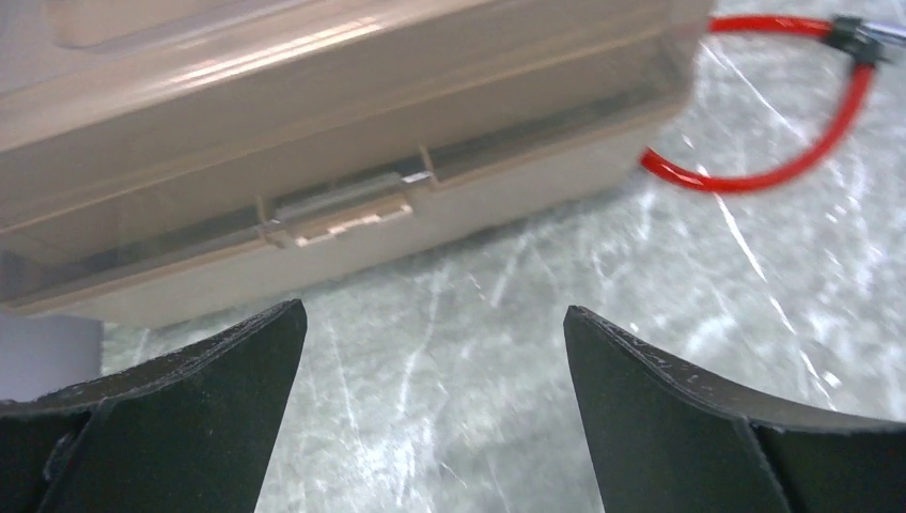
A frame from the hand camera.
Is the tan plastic toolbox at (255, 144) less than 9.8 cm from the gripper's fingertips?
A: Yes
B: No
Answer: B
